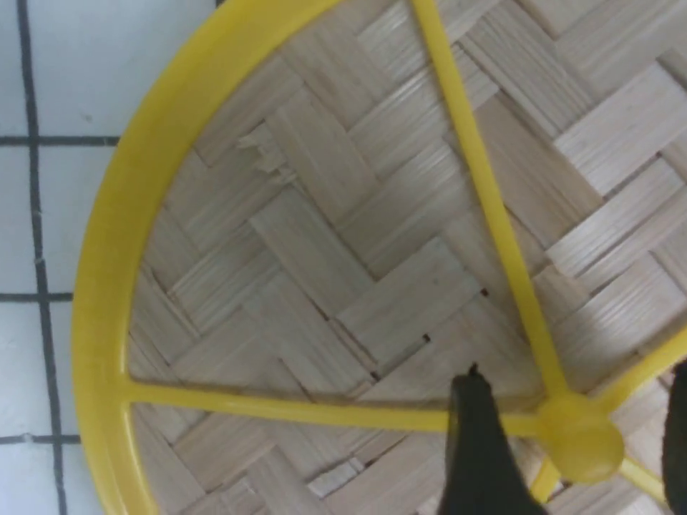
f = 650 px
**Question:** distance from camera to the small rounded knob at (x=585, y=447)?
A: 15.9 cm B: 8.5 cm
**Answer:** A: 15.9 cm

**Question:** How far does the camera sit from the point at (x=399, y=330)?
A: 29.5 cm B: 17.6 cm
**Answer:** B: 17.6 cm

**Question:** Camera distance of the point at (x=381, y=111)?
A: 9.1 cm B: 58.4 cm C: 16.9 cm D: 31.4 cm
**Answer:** C: 16.9 cm

